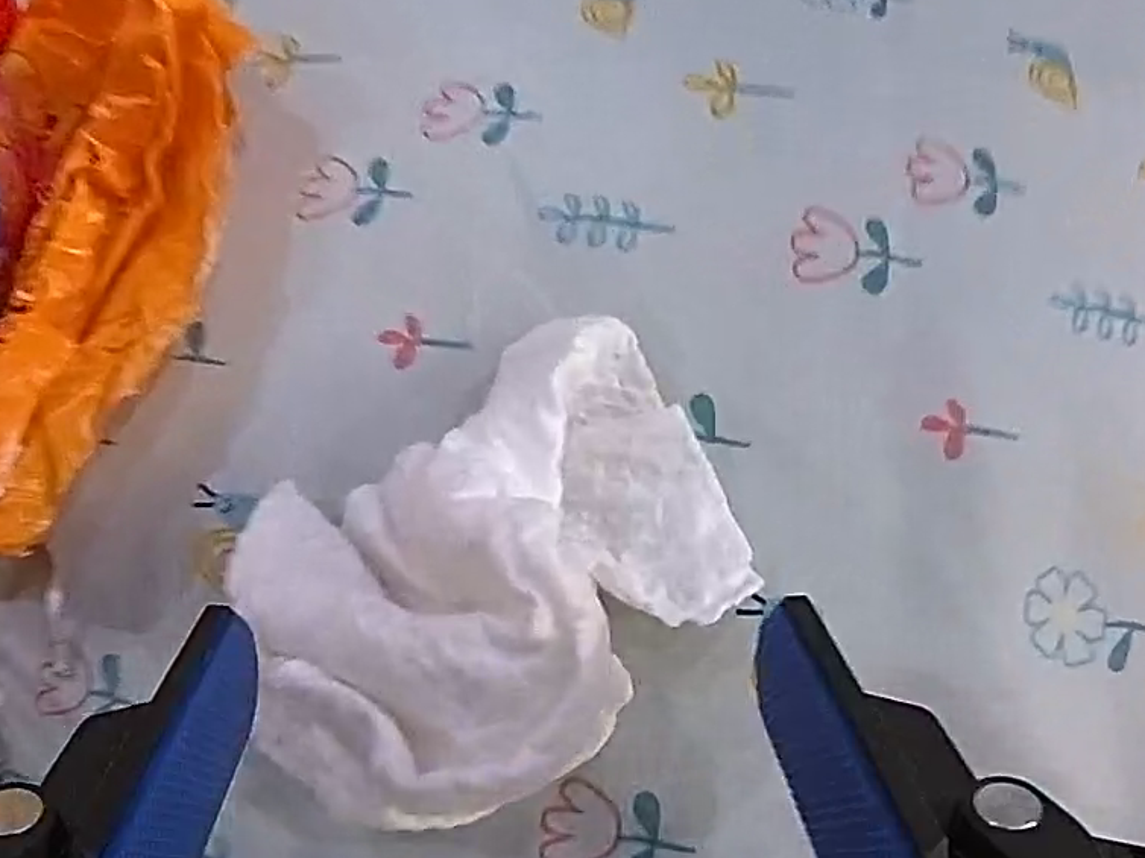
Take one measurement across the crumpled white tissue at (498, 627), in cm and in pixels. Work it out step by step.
True size ≈ 5.2 cm
Edge pixels: (395, 459), (582, 765)
Size in pixels = √((582 − 395)² + (765 − 459)²) = 359 px
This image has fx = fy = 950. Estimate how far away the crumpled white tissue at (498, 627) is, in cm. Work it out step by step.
Depth = focal length × true size / size in pixels = 950 × 5.2 / 359 = 13.8 cm
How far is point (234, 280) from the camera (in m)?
0.182
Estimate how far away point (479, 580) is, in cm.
12.8
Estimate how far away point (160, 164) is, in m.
0.178
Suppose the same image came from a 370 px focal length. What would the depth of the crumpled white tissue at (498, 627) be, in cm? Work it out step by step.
Depth = focal length × true size / size in pixels = 370 × 5.2 / 359 = 5.4 cm
